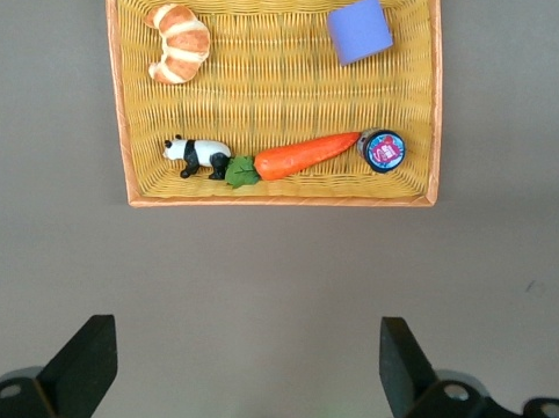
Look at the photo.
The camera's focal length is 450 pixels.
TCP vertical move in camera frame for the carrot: Up
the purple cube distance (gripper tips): 0.44 metres
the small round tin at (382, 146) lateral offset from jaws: 0.13 metres right
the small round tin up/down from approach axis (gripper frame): 0.06 metres up
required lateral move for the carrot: Right
